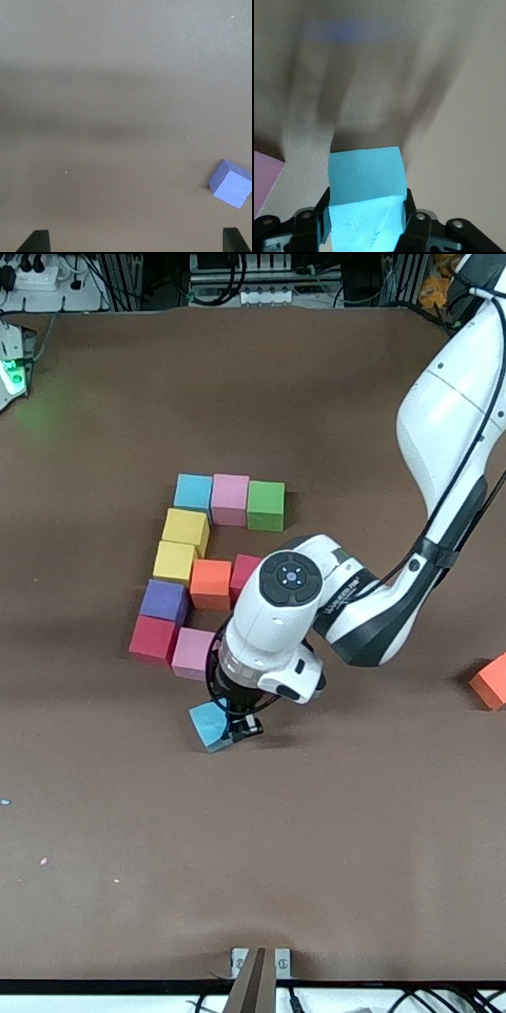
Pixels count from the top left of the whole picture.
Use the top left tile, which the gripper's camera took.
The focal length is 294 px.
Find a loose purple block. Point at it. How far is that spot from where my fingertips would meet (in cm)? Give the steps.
Where the fingertips would meet: at (137, 231), depth ≈ 16.4 cm
Loose purple block: at (231, 184), depth ≈ 53.6 cm
Forward = object depth - fingertip depth = 53.6 - 16.4 = 37.2 cm
Right of the fingertips ≈ 14.8 cm
Down from the fingertips ≈ 4.8 cm
Distance = √(forward² + right² + down²) = √(37.2² + 14.8² + 4.8²) = 40.3 cm
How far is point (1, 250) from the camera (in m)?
0.654
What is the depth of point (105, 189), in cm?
60.7
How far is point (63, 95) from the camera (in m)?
0.558
